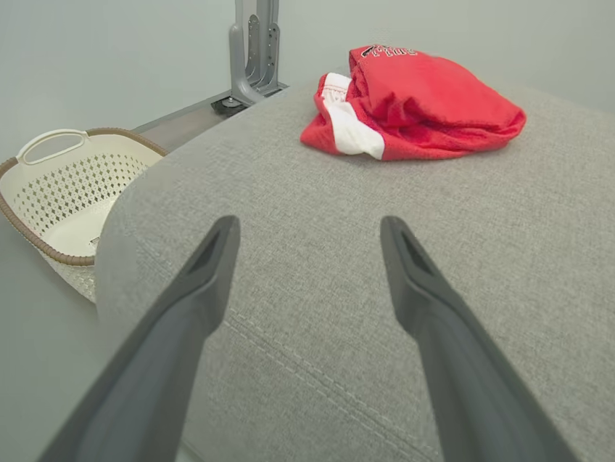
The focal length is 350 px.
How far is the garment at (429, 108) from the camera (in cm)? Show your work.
Physical span ≈ 17.9 cm
Endpoints: (315, 95), (525, 119)
Span in the image = √((525 − 315)² + (119 − 95)²) = 211 px
Depth = focal length × physical span ÷ span in the image = 350 × 17.9 ÷ 211 = 29.7 cm
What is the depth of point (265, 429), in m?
0.199
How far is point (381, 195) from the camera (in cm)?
25.2
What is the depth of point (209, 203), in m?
0.249
